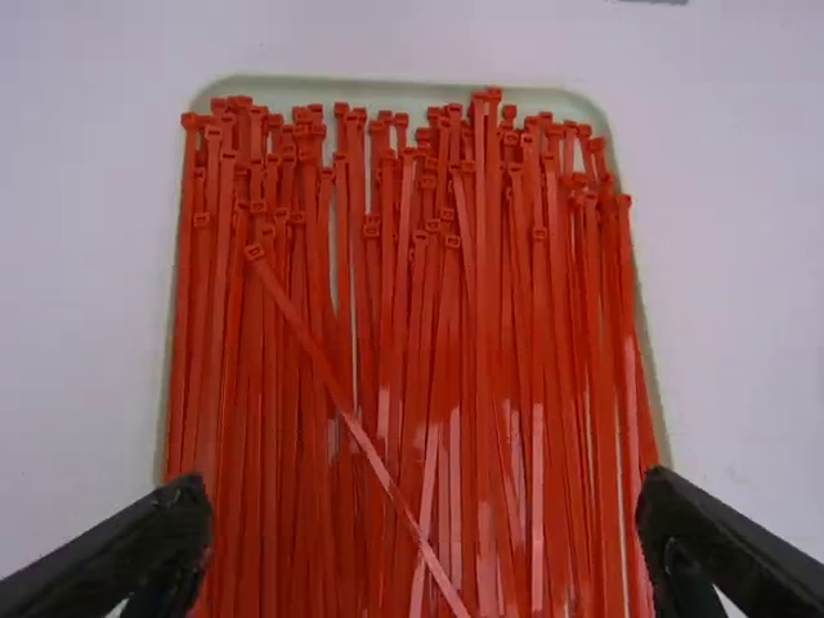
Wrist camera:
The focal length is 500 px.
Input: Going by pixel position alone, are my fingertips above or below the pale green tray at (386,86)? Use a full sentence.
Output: The fingertips appear below the pale green tray at (386,86) in the shot.
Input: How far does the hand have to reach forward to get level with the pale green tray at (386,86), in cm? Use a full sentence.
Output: The fingertips would draw level with the pale green tray at (386,86) after a forward move of 28.3 centimeters.
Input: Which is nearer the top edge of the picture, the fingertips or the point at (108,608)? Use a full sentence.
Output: The fingertips are nearer the top of the picture than the point at (108,608).
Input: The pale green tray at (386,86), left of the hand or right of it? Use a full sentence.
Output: Aligning the TCP with the pale green tray at (386,86) requires a shift to the left.
